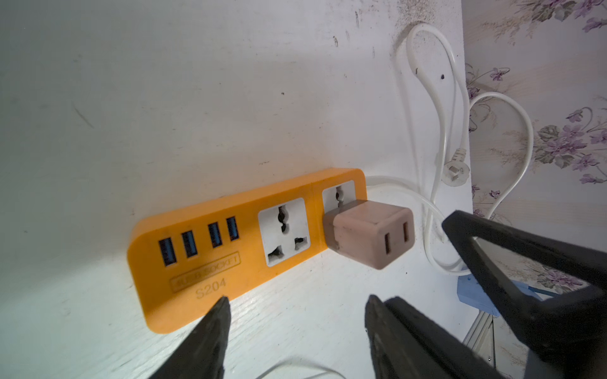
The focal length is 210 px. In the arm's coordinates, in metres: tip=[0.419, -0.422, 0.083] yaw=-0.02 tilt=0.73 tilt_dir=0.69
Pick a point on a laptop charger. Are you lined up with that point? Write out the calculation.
Laptop charger: pixel (364, 236)
Spot straight below the gripper: (264, 276)
Offset right in the picture ≈ 0.045 m
Offset up in the picture ≈ 0.024 m
Picture right, in the arm's axes = (cos(yaw), sin(yaw)) = (cos(-0.02), sin(-0.02)) = (1.000, -0.020)
Picture up, in the arm's axes = (-sin(yaw), cos(yaw)) = (0.020, 1.000)
Move = offset right × picture right + offset up × picture up = 0.045 × (1.000, -0.020) + 0.024 × (0.020, 1.000) = (0.045, 0.023) m
Target = tip + move = (0.419, -0.422) + (0.045, 0.023) = (0.464, -0.399) m
Length of the move = √(0.045² + 0.023²) = 0.051 m
Lined up (within 0.02 m)? 0.051 ≥ 0.02, so no
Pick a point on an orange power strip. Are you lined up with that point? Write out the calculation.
Orange power strip: pixel (203, 262)
Spot straight below the gripper: (264, 276)
Offset right in the picture ≈ -0.034 m
Offset up in the picture ≈ 0.014 m
Picture right, in the arm's axes = (cos(yaw), sin(yaw)) = (cos(-0.02), sin(-0.02)) = (1.000, -0.020)
Picture up, in the arm's axes = (-sin(yaw), cos(yaw)) = (0.020, 1.000)
Move = offset right × picture right + offset up × picture up = -0.034 × (1.000, -0.020) + 0.014 × (0.020, 1.000) = (-0.034, 0.015) m
Target = tip + move = (0.419, -0.422) + (-0.034, 0.015) = (0.385, -0.407) m
Length of the move = √((-0.034)² + 0.015²) = 0.037 m
Lined up (within 0.02 m)? 0.037 ≥ 0.02, so no
